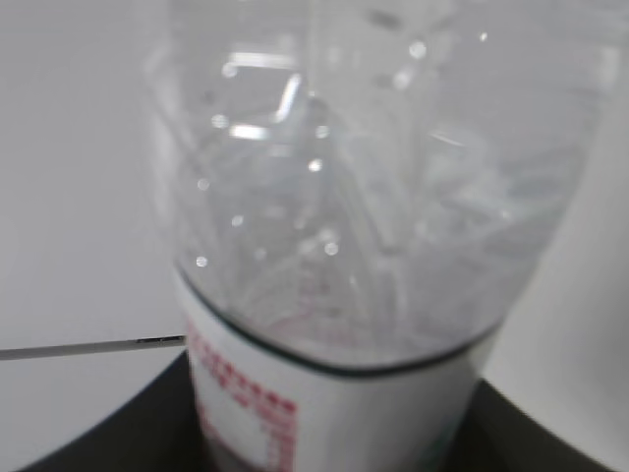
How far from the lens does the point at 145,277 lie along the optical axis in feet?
1.244

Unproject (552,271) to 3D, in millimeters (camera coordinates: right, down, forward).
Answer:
(141, 31, 288)

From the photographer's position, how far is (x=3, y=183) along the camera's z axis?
1.164 feet

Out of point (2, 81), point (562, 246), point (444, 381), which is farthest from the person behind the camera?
point (2, 81)

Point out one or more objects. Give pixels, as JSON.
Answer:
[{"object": "clear bottle", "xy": [373, 196]}]

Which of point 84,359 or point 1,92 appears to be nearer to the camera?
point 1,92

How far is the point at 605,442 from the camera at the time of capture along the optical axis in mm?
250

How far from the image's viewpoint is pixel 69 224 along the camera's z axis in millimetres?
369

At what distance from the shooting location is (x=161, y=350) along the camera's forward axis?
385mm

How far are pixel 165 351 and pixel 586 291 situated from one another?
0.299 metres

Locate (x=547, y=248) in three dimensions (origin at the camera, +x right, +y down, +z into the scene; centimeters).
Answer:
(13.9, 1.7, 29.0)

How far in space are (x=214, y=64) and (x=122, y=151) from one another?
9.7cm

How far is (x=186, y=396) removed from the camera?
0.085m

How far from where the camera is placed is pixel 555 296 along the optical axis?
28.6cm

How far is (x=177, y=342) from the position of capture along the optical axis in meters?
0.391

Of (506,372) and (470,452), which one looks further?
(506,372)

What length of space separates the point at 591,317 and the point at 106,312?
330 mm

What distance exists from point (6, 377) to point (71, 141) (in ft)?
0.612
